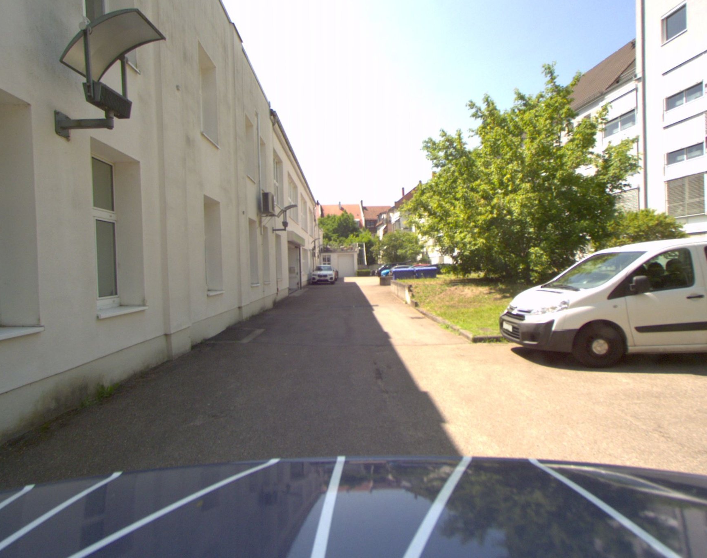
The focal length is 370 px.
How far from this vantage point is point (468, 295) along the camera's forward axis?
1390cm

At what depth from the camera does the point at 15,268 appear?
3.58 metres

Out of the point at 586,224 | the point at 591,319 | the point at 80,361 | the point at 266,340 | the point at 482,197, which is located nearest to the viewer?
the point at 80,361

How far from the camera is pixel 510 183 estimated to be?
15136mm

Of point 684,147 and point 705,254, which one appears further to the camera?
point 684,147

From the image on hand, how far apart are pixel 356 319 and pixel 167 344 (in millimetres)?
7023

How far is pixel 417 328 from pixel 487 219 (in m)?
6.39

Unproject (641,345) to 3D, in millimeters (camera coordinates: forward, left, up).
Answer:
(5451, -4053, -941)

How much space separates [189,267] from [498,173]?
11.0 m

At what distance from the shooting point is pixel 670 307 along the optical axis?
5.44 metres

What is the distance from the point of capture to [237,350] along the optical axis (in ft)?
25.9

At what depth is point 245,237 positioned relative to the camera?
37.1ft

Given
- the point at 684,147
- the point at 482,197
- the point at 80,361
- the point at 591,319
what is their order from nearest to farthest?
1. the point at 80,361
2. the point at 591,319
3. the point at 482,197
4. the point at 684,147

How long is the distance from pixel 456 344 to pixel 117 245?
21.6 ft

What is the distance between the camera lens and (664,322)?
17.7 feet

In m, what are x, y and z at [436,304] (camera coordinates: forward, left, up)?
(13.80, -2.99, -0.92)

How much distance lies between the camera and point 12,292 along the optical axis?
359 cm

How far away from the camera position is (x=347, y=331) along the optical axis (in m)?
9.95

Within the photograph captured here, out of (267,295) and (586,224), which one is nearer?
(586,224)

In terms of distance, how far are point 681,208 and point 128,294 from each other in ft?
88.0

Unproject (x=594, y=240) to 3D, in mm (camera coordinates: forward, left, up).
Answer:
(13029, -8197, 1341)

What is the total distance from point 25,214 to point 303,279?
25.1 meters

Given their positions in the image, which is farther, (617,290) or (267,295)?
(267,295)
